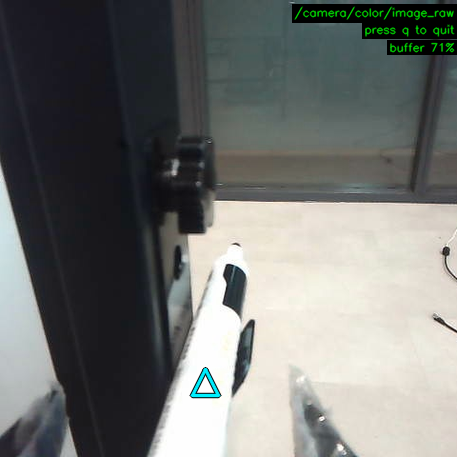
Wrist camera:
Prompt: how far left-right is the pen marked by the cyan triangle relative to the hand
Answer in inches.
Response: 0.2 in right

